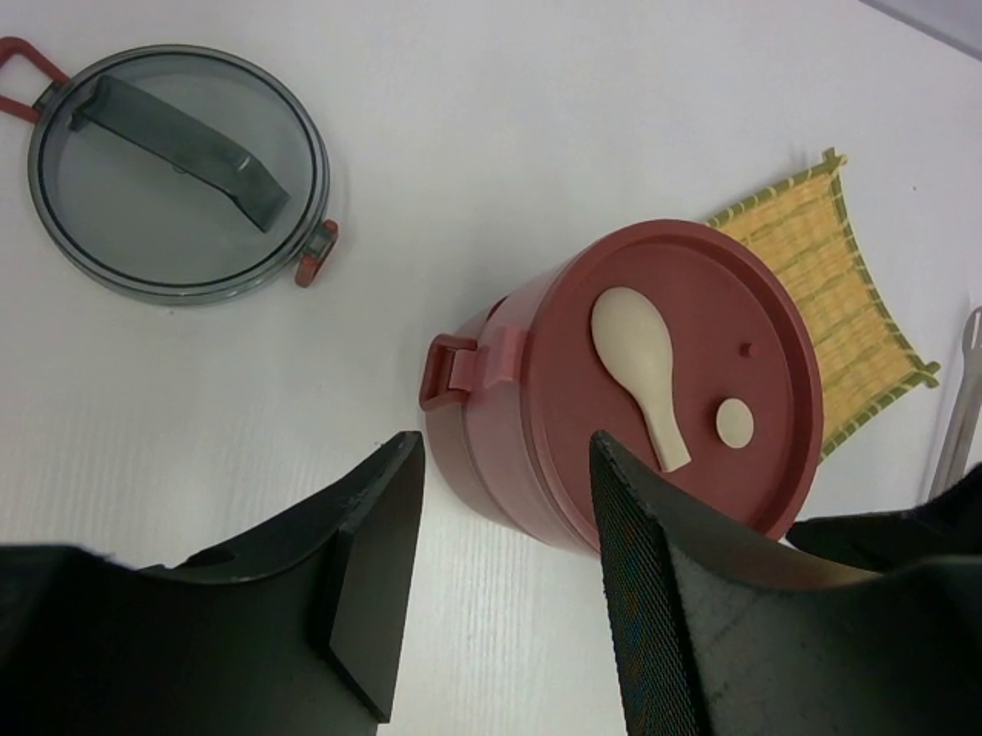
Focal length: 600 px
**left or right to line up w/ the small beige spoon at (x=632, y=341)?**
Pretty sure it's right.

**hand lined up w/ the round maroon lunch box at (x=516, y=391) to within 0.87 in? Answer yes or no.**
No.

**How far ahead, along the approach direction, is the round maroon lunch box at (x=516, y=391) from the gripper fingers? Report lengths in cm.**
5.4 cm in the pointing direction.

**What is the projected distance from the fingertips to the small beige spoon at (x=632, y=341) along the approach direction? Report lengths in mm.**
About 76 mm, forward only.

